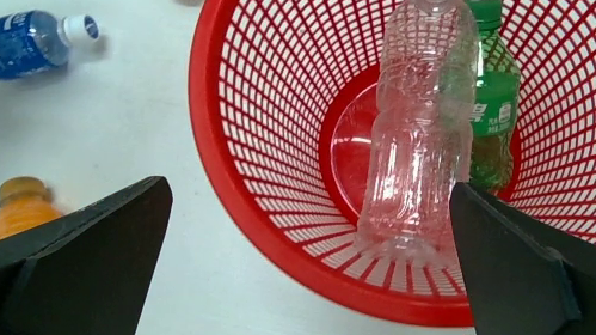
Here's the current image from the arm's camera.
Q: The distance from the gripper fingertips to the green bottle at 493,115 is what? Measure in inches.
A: Approximately 8.9 in.
